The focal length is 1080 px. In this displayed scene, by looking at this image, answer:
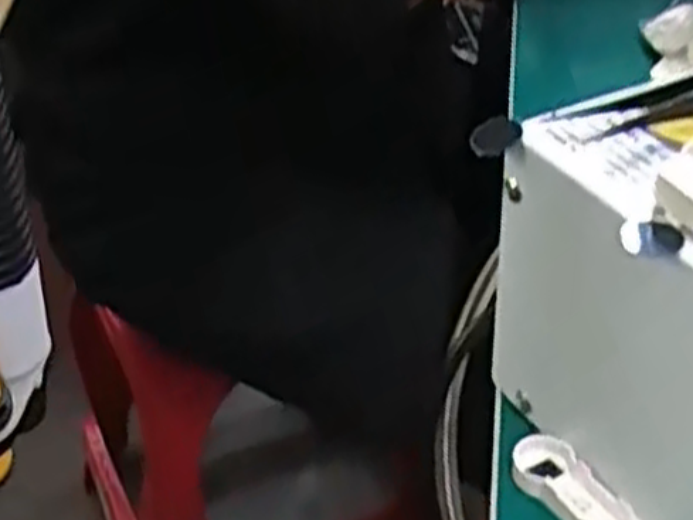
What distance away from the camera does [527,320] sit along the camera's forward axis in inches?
14.02

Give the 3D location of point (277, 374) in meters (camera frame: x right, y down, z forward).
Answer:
(-0.089, 0.147, 1.373)

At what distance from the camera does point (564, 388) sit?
0.348m

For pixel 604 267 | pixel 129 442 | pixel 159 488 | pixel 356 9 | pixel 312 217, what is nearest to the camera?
pixel 604 267

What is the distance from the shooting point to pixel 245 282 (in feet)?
3.996

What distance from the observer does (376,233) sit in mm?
1289

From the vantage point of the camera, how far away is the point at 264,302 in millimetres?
1274

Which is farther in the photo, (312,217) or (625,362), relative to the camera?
(312,217)

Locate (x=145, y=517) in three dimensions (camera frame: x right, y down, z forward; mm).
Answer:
(-204, 262, 1087)

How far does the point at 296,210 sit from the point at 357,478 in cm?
40.7

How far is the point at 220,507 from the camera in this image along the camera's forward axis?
1367 millimetres

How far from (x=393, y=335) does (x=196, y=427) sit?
41.5cm

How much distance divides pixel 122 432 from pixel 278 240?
355 mm

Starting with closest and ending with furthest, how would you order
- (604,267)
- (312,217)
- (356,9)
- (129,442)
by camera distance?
(604,267)
(356,9)
(312,217)
(129,442)

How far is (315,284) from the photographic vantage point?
1.300m

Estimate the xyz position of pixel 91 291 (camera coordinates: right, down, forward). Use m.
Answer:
(-0.266, 0.033, 1.117)

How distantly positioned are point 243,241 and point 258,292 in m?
0.102

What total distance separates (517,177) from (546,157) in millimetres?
15

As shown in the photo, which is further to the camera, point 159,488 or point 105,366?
point 105,366

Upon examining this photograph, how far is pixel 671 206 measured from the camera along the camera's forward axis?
0.920 feet

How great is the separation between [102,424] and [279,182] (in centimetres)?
42.3

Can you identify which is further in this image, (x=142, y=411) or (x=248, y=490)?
(x=248, y=490)

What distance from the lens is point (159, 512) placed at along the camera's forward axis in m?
1.081
